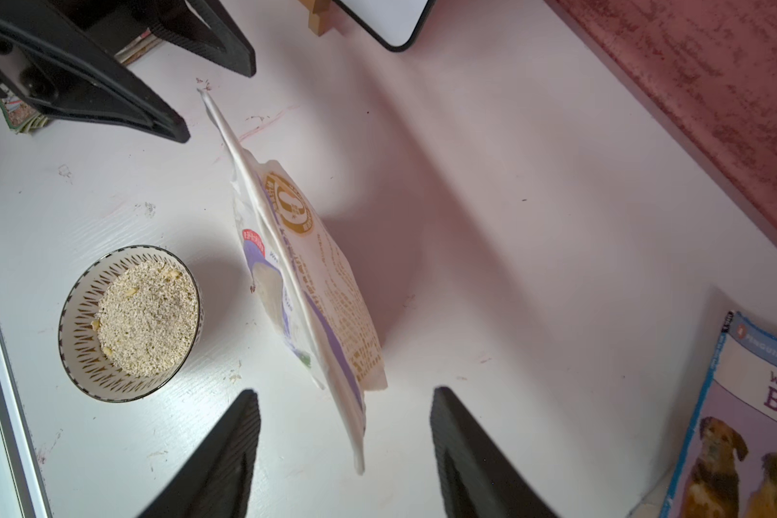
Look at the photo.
the patterned bowl at <82, 310> lateral position vs fingertips ... Left 9 inches
the patterned bowl at <82, 310> forward offset from the gripper tips along the tool axis ... 6 inches
